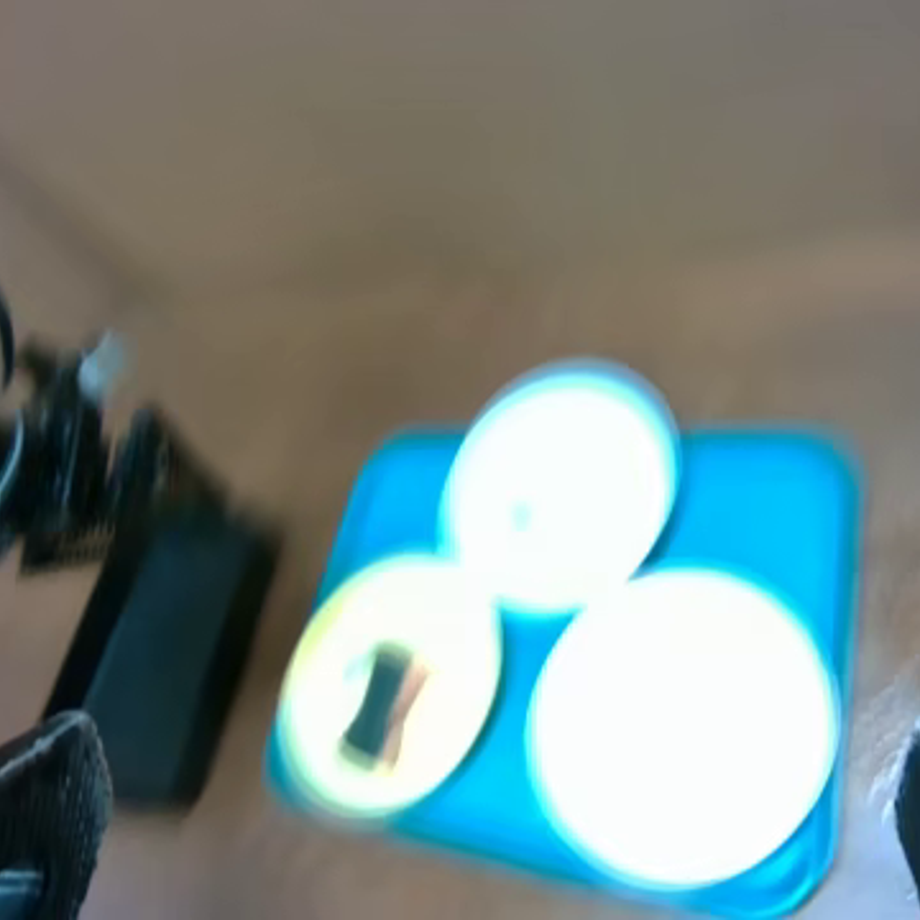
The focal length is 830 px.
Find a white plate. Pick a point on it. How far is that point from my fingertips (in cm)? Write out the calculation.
Where the fingertips would meet: pixel (496, 761), depth ≈ 9.5 cm
White plate: pixel (686, 724), depth ≈ 51.1 cm
Forward = object depth − fingertip depth = 51.1 − 9.5 = 41.6 cm
Right of the fingertips ≈ 11.6 cm
Down from the fingertips ≈ 13.1 cm
Total distance = √(forward² + right² + down²) = √(41.6² + 11.6² + 13.1²) = 45.1 cm
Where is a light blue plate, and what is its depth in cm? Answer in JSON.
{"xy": [765, 520], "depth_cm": 54.7}
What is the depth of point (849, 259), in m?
0.60
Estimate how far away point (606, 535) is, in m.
0.59
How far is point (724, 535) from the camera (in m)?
0.55
